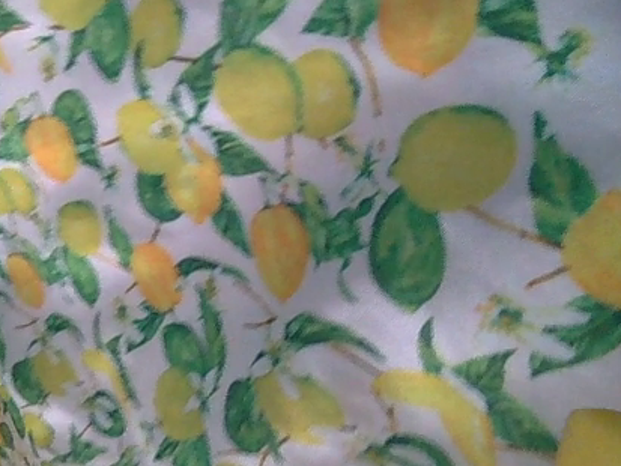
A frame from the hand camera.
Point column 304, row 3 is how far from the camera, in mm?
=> That's 128 mm.
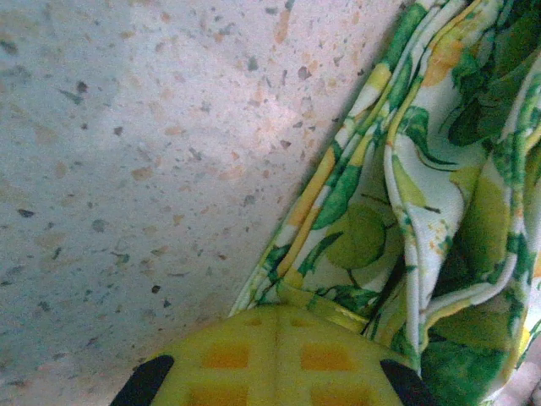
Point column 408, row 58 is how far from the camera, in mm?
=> That's 81 mm.
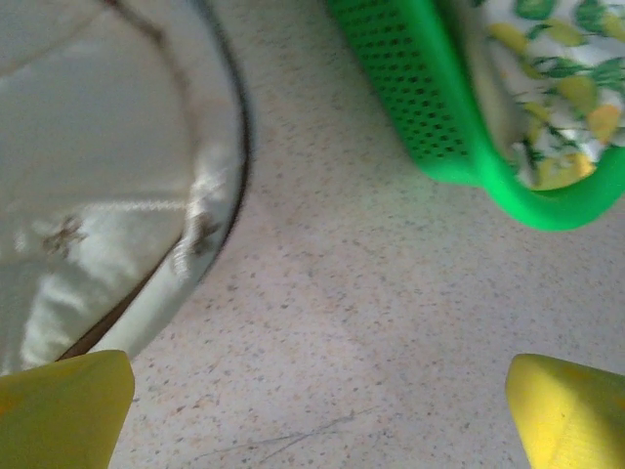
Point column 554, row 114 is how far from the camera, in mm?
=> That's 193 mm.
